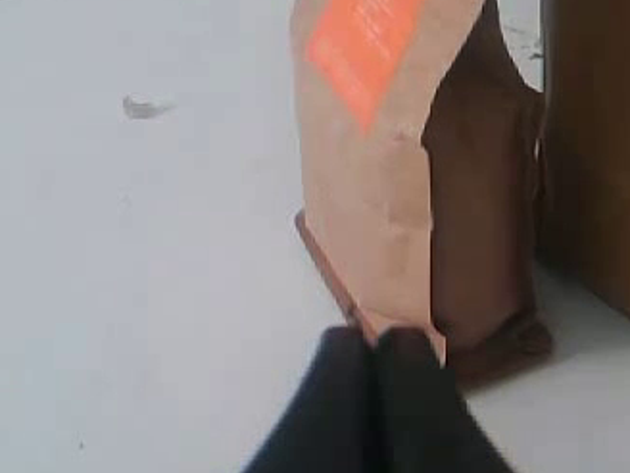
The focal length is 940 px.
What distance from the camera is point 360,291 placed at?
33.3cm

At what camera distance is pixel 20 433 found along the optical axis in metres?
0.345

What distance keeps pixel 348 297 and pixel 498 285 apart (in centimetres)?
6.2

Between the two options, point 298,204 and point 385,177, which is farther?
point 298,204

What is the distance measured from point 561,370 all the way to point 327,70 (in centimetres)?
13.2

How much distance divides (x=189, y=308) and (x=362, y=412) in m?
0.298

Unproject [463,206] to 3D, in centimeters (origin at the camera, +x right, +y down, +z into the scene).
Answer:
(4.6, -0.9, 28.7)

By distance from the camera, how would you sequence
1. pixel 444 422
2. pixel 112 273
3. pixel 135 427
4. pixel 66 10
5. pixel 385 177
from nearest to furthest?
pixel 444 422
pixel 385 177
pixel 135 427
pixel 112 273
pixel 66 10

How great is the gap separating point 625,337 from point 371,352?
25.6cm

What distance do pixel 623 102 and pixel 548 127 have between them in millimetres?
45

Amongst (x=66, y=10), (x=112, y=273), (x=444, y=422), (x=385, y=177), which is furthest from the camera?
(x=66, y=10)

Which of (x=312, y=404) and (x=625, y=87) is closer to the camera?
(x=312, y=404)

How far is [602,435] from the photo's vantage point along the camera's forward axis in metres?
0.309

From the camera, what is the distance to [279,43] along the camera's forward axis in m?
0.582

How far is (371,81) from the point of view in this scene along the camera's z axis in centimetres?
28.7

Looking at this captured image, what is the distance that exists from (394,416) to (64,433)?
0.887 ft

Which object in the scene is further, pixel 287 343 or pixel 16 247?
pixel 16 247

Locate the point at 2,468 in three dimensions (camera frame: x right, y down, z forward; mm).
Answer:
(-104, 76, 333)

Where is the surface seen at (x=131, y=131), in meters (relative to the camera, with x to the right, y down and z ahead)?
(-0.099, -0.057, 0.513)

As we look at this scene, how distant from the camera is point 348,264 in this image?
1.118 feet

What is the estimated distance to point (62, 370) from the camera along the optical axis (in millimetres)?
369

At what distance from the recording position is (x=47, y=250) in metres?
0.434

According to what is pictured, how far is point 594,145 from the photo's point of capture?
0.315 metres
